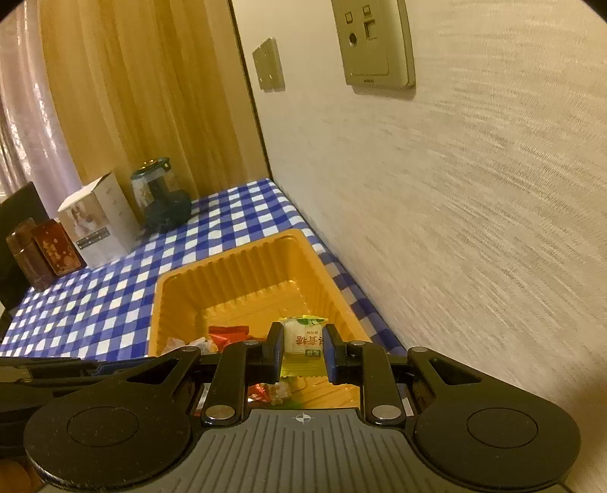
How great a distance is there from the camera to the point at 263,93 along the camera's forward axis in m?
0.51

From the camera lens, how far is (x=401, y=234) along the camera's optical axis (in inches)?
8.96

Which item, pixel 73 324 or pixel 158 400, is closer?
pixel 158 400

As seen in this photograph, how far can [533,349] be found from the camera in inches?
4.38

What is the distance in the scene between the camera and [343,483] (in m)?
0.04

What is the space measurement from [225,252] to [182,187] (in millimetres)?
416

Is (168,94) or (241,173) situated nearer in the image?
(168,94)

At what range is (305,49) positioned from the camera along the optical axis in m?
0.25

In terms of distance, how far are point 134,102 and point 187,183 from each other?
0.884 feet

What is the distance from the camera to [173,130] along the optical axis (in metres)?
0.60

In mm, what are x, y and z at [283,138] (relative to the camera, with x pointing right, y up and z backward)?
(-37, 236, -504)

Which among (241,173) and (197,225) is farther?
(241,173)

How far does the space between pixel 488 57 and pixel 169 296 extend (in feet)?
1.31

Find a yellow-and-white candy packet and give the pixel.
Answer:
(303, 341)

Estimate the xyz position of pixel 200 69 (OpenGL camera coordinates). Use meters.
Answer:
(-0.246, 0.469, -0.539)

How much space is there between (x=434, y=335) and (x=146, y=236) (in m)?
0.67

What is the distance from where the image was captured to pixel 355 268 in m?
0.37

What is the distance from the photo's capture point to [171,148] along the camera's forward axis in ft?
2.05
